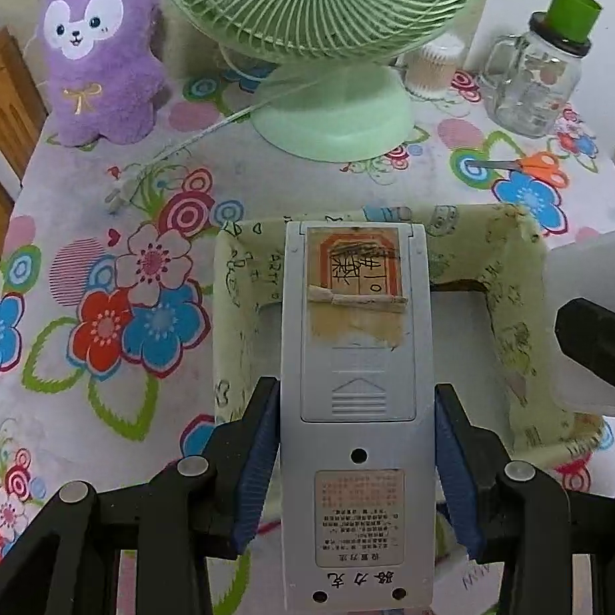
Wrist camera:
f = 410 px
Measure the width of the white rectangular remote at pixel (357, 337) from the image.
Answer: The span of the white rectangular remote at pixel (357, 337) from edge to edge is 4.2 centimeters.
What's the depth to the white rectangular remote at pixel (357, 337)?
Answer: The z-distance from the camera to the white rectangular remote at pixel (357, 337) is 11.3 centimeters.
